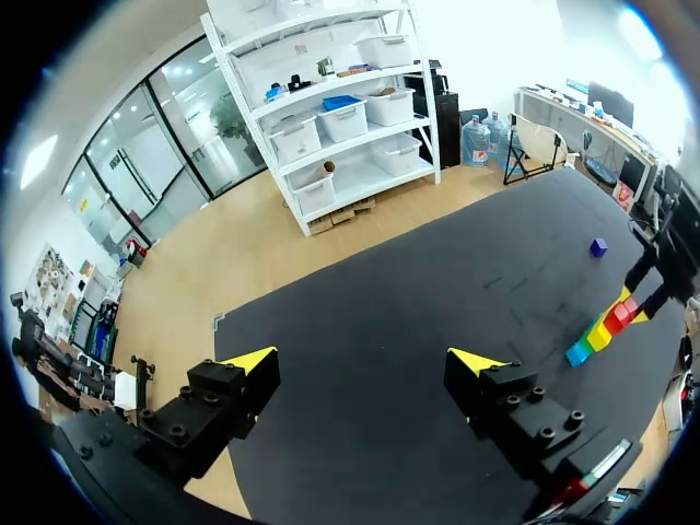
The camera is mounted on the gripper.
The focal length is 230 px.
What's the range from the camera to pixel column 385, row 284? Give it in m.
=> That's 0.398 metres.
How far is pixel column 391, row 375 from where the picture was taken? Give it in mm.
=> 303 millimetres.
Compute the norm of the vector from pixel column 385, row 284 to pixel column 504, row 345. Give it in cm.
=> Straight line: 22.5 centimetres.
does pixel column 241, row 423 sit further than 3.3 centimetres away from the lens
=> Yes.
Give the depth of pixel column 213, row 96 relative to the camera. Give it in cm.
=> It's 167.0 centimetres away.
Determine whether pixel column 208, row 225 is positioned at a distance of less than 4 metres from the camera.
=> Yes.
